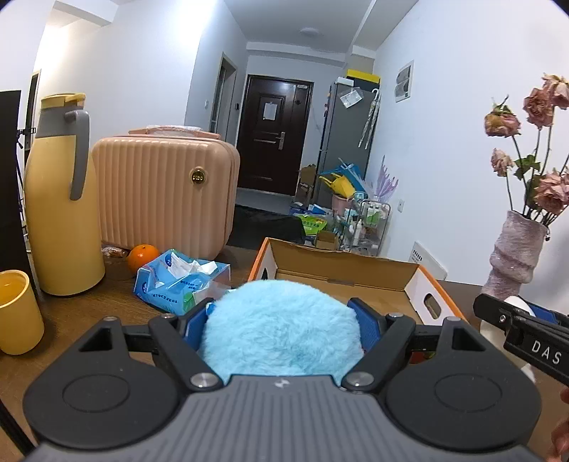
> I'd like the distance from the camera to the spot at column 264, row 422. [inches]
1.8 in
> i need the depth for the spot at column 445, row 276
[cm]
108.3 cm
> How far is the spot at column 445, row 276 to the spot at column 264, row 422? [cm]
130.3 cm
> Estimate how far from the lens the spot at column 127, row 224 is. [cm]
46.2 cm
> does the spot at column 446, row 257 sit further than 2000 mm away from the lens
nope
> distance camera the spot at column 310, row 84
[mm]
4083 mm
